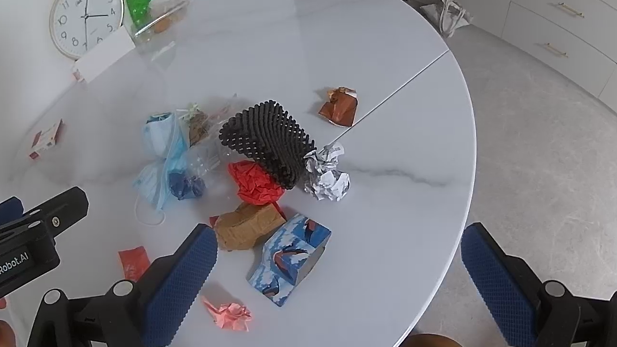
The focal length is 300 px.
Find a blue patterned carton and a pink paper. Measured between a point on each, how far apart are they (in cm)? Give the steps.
Blue patterned carton: at (291, 259), depth ≈ 28.8 cm
Pink paper: at (229, 314), depth ≈ 27.3 cm
Gap in the image plane ≈ 10.1 cm
Depth gap = 28.8 - 27.3 = 1.5 cm
Total distance = √(gap in the image plane² + depth gap²) = √(10.1² + 1.5²) = 10.2 cm
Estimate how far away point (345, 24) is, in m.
0.596
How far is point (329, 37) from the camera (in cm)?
56.7
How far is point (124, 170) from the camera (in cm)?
41.7
